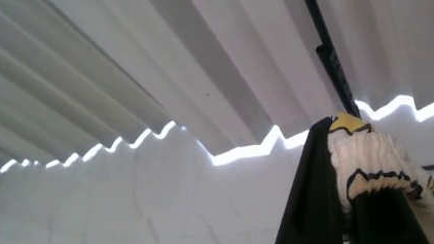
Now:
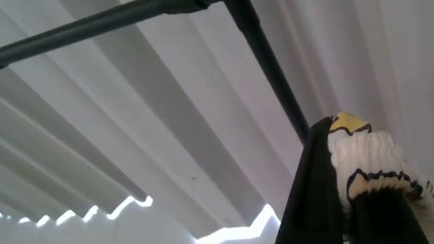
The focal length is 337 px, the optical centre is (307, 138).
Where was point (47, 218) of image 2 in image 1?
[76, 156]
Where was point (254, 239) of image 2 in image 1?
[265, 157]
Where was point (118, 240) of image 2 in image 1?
[141, 169]
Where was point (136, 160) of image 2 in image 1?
[156, 77]
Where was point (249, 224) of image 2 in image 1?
[259, 143]
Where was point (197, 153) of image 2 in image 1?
[211, 69]
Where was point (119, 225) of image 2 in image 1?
[141, 154]
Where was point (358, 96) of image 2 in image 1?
[352, 1]
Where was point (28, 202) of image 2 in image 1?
[55, 140]
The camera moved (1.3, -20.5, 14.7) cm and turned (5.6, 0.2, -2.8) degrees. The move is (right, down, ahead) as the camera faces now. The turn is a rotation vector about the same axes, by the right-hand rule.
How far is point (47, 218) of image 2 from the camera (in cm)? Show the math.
Same point in image 1: (76, 156)
Lens distortion: small
With the camera's turn undone = (76, 156) rotated by (-5.6, -0.2, 2.8) degrees = (71, 178)
Shift in y = 178 - 218 = -40 px
Pixels from centre = 178 - 138 = 40 px
Depth = (focal length * move down - pixels from centre * move ahead) / shift = (337 * (-20.5) - 40 * 14.7) / (-40) = (-6908.5 - 588) / (-40) = -7496.5 / (-40) = 187.4 cm
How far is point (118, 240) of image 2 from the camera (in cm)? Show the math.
Same point in image 1: (141, 169)
Lens distortion: small
With the camera's turn undone = (141, 169) rotated by (-5.6, -0.2, 2.8) degrees = (135, 194)
Shift in y = 194 - 240 = -46 px
Pixels from centre = 194 - 138 = 56 px
Depth = (focal length * move down - pixels from centre * move ahead) / shift = (337 * (-20.5) - 56 * 14.7) / (-46) = (-6908.5 - 823.2) / (-46) = -7731.7 / (-46) = 168.1 cm
